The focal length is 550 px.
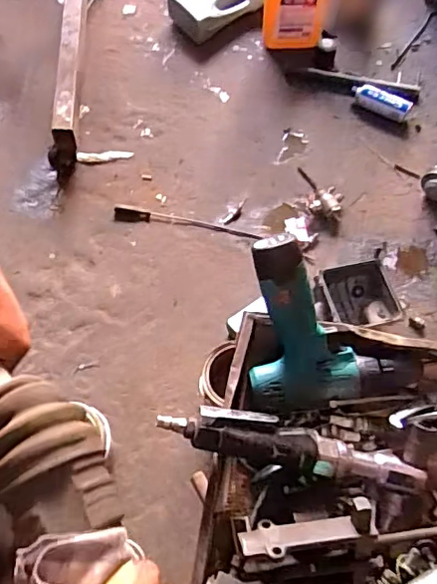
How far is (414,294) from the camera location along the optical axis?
1.435 metres

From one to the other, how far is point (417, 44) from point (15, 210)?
4.455ft

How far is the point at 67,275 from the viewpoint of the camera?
149.0 centimetres

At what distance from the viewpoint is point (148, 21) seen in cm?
193.5

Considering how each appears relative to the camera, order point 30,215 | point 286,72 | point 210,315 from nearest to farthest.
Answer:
1. point 210,315
2. point 30,215
3. point 286,72

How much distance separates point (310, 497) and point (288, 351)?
0.152 metres

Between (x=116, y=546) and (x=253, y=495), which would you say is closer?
(x=116, y=546)

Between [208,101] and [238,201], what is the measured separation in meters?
0.393

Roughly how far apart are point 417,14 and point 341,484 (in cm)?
169.1

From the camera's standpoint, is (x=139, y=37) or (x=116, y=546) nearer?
(x=116, y=546)

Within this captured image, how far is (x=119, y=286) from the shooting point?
1.469 m

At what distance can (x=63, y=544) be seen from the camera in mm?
338

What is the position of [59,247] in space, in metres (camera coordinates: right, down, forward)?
(-0.444, -0.124, 1.541)

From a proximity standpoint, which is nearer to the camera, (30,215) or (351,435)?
(351,435)

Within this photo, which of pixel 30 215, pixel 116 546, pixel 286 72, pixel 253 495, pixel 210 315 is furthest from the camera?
pixel 286 72

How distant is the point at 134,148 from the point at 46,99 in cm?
31.9

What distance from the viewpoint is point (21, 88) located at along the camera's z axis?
1.734 m

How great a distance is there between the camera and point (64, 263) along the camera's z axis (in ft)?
4.931

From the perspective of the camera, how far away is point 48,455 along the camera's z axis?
0.361 metres

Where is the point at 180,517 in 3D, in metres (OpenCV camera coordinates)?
(-0.084, 0.500, 1.242)

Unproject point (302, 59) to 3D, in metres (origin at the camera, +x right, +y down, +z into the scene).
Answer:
(0.273, -0.760, 1.801)

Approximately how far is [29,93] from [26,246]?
0.512m

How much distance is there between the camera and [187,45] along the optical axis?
1.854 m
